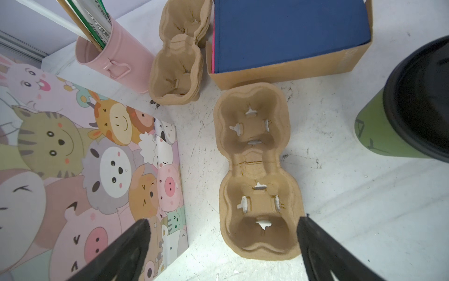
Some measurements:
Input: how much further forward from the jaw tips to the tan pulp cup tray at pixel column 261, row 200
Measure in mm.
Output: 111 mm
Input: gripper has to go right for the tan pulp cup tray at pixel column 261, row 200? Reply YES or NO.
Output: YES
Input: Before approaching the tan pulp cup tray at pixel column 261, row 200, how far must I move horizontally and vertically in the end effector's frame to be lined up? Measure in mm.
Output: right: 62 mm, down: 103 mm
